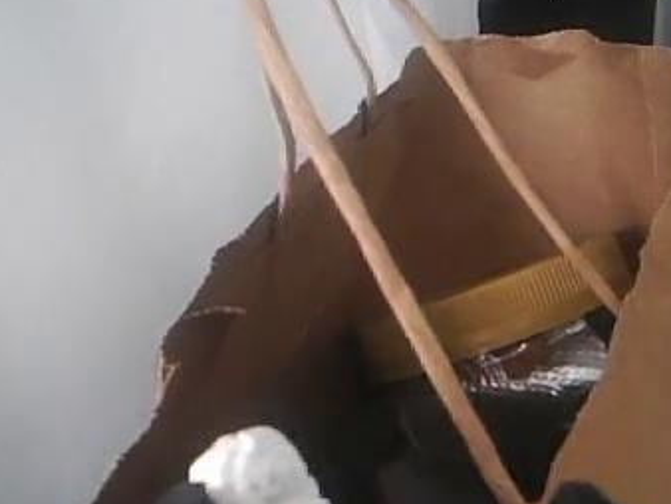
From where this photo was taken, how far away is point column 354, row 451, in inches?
13.1 in
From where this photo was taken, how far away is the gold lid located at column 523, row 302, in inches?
11.4 in
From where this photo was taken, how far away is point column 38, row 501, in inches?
24.4 in
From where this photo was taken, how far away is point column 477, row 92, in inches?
13.6 in
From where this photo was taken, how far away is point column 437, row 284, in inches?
13.9 in
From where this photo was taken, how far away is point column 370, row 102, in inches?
11.7 in
